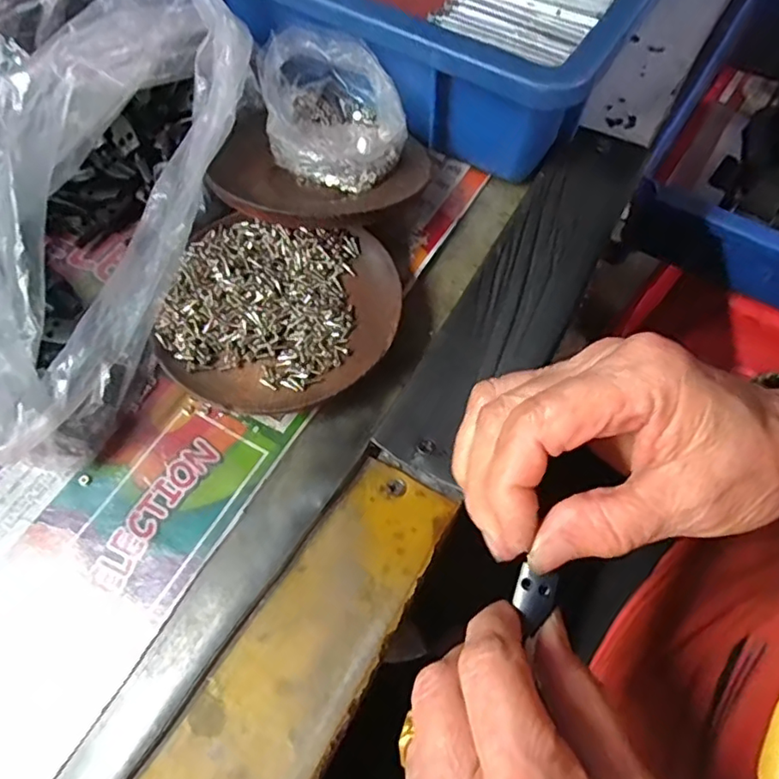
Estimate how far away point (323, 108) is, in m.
0.287
